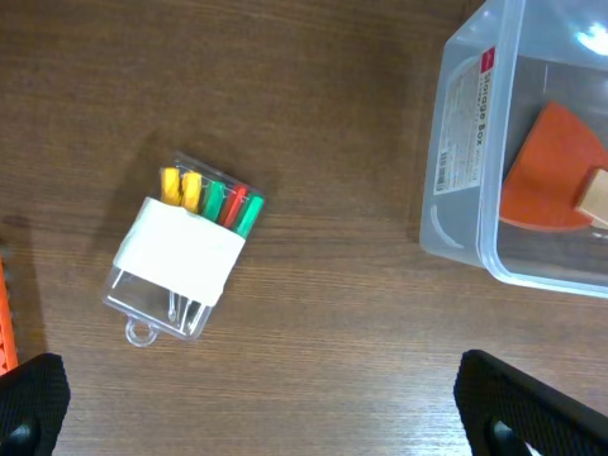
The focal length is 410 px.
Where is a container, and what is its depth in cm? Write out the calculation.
Location: (185, 238)
Edge pixels: (134, 345), (218, 171)
Size in pixels = sqrt((218 - 134)**2 + (345 - 171)**2) = 193 px
Physical size ~ 13.5 cm
Depth = focal length * physical size / size in pixels = 410 * 13.5 / 193 = 28.7 cm
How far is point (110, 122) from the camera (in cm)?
28.7
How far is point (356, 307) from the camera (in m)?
0.303
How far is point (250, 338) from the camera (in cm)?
29.5
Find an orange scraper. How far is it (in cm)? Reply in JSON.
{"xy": [565, 195], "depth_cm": 30.8}
